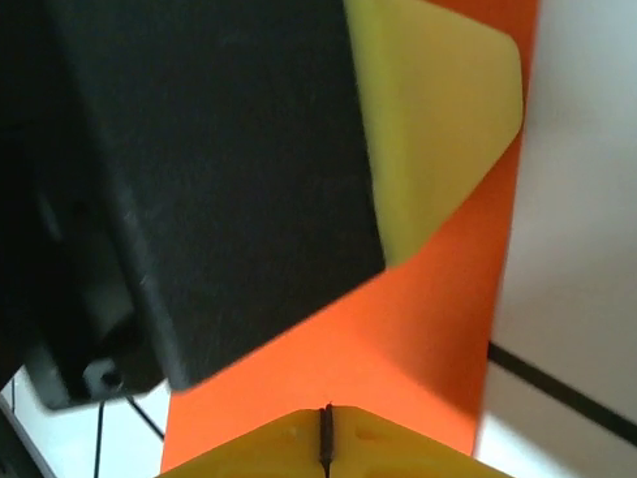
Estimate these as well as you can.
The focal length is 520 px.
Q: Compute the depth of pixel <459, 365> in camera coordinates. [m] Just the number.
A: 0.104
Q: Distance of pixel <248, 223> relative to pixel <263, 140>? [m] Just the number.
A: 0.010
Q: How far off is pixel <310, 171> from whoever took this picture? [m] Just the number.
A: 0.062
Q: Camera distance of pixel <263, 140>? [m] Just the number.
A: 0.060
